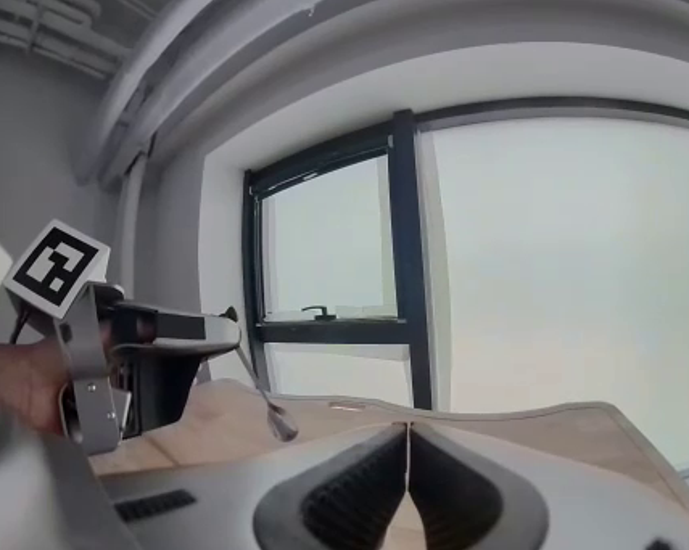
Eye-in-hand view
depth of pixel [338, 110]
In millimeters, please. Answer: 932
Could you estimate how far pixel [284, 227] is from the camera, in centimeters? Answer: 132.6
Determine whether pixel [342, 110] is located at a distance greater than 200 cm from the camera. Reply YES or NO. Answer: NO.
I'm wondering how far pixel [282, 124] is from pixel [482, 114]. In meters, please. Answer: 0.831
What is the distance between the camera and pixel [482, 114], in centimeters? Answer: 79.3
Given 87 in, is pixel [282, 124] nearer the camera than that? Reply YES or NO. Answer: YES.
